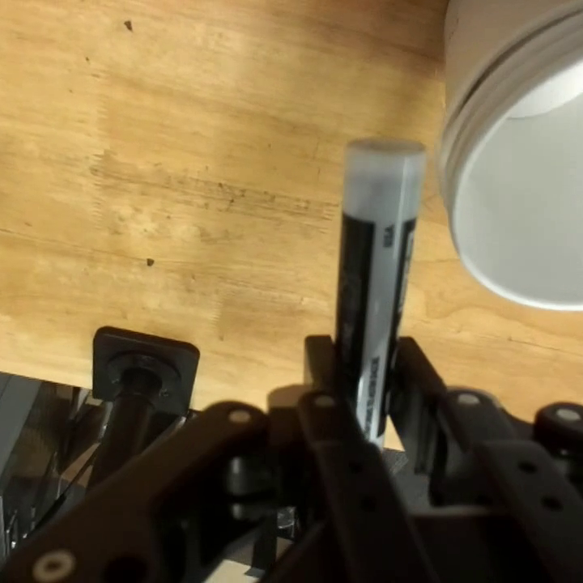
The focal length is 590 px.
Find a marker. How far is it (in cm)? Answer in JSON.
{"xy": [378, 268], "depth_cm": 13.5}
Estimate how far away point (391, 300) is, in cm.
14.0
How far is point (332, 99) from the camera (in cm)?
28.8
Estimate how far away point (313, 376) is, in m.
0.146
